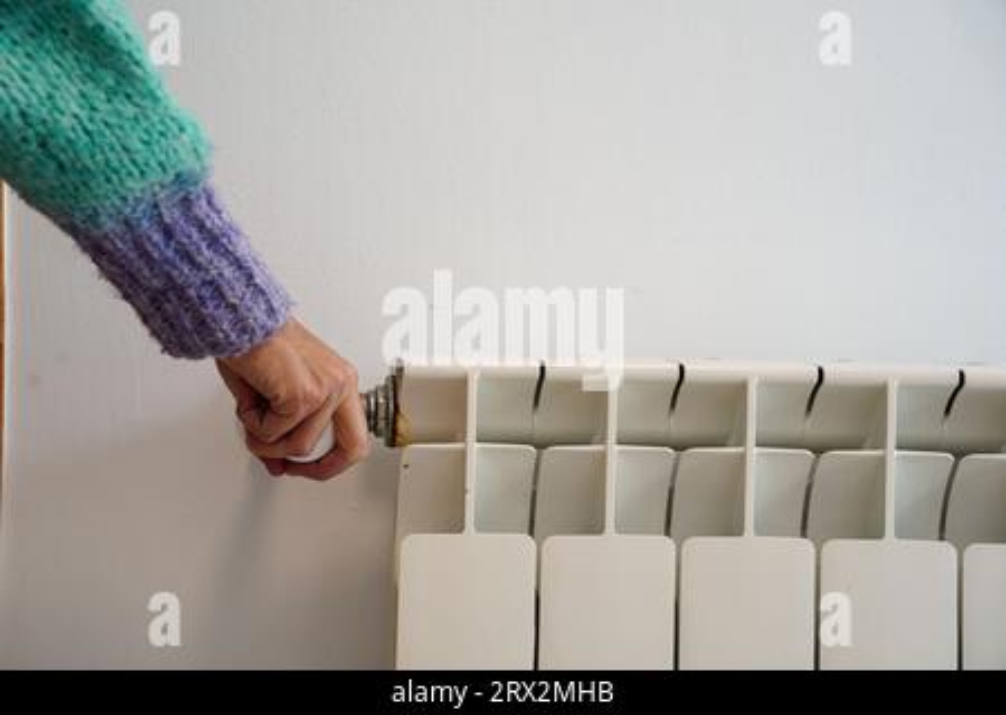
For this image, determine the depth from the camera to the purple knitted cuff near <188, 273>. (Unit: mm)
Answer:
From the lens, the purple knitted cuff near <188, 273> is about 828 mm away.
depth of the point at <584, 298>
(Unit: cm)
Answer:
From the lens, the point at <584, 298> is about 122.6 cm away.
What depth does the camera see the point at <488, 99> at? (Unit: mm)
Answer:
The point at <488, 99> has a depth from the camera of 1223 mm.
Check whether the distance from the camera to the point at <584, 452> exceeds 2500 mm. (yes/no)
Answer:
no
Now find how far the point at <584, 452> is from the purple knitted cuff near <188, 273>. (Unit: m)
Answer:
The distance from the purple knitted cuff near <188, 273> to the point at <584, 452> is 0.392 m.
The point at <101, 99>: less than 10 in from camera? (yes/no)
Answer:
no
